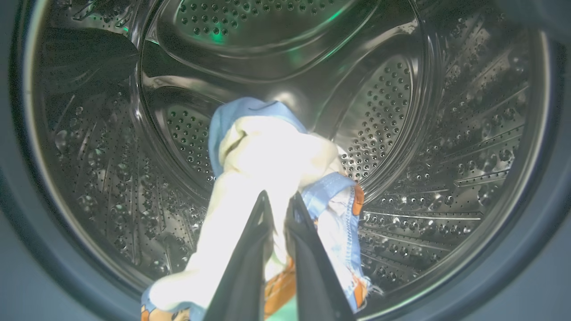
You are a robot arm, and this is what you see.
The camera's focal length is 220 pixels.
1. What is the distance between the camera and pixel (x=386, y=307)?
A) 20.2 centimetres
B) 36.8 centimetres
A) 20.2 centimetres
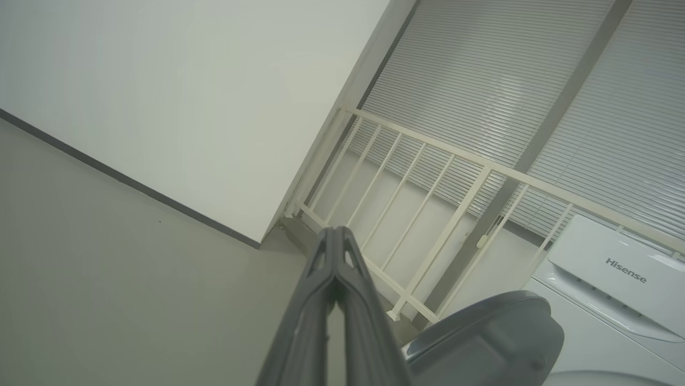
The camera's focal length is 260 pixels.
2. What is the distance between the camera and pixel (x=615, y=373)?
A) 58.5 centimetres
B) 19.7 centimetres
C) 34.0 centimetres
C) 34.0 centimetres
